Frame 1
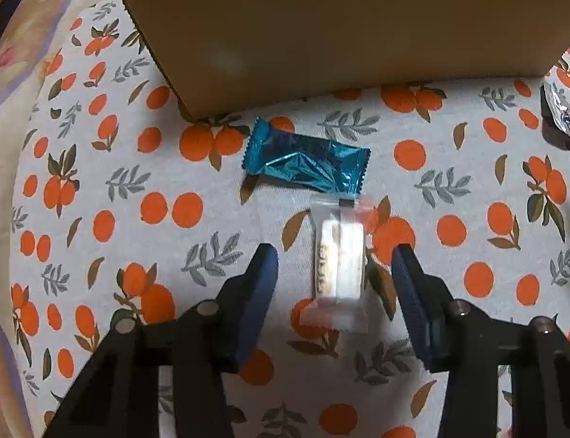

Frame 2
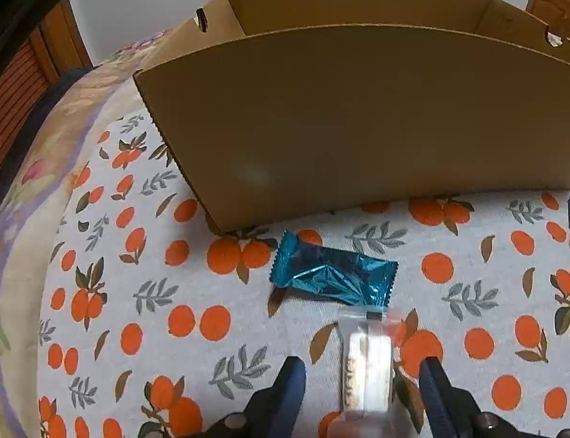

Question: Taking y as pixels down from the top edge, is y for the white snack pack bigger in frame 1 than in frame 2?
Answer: no

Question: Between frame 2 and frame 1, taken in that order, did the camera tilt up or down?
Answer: down

